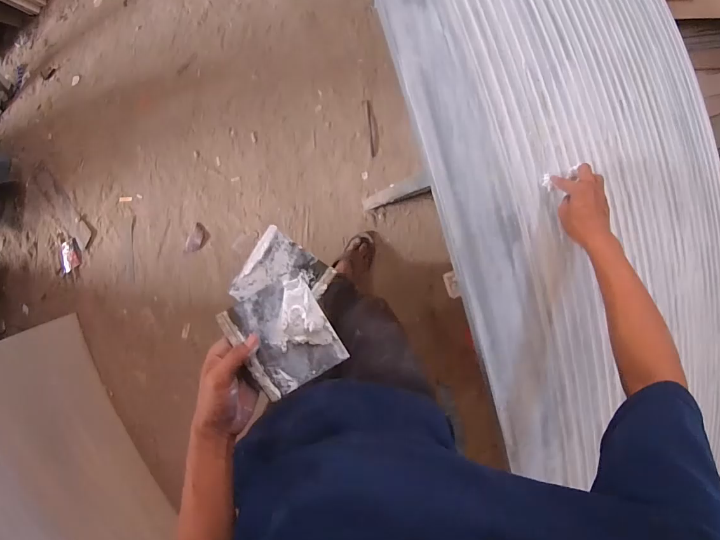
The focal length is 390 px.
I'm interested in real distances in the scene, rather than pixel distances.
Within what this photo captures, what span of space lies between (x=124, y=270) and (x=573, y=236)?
4.717 ft

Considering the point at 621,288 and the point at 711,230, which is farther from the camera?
the point at 711,230

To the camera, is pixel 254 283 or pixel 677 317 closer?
pixel 254 283

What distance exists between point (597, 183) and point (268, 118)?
1097mm

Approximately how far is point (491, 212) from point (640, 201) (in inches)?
12.89

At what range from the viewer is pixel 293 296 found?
39.8 cm

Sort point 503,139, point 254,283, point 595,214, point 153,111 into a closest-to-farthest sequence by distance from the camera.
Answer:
point 254,283 → point 595,214 → point 503,139 → point 153,111

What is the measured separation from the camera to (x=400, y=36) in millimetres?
549

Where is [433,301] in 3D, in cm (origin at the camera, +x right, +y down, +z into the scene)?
(25.7, 11.3, 136.0)

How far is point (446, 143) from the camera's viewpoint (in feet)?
1.856

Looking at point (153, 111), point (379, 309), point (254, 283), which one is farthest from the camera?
point (153, 111)

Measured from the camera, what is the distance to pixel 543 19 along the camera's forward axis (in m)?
0.556

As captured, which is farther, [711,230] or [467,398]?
[467,398]

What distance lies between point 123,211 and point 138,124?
0.323m

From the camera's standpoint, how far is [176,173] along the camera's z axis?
1.272 m

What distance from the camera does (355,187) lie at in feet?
4.289

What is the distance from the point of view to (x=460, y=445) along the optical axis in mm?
486

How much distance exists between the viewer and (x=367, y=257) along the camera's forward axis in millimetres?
1295

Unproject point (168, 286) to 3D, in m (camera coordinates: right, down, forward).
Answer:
(-0.691, 0.062, 1.285)

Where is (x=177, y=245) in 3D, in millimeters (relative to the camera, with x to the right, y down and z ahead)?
(-654, -81, 1287)

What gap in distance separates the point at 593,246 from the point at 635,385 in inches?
8.01

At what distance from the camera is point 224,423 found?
0.379m

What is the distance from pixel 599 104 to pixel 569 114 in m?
0.084
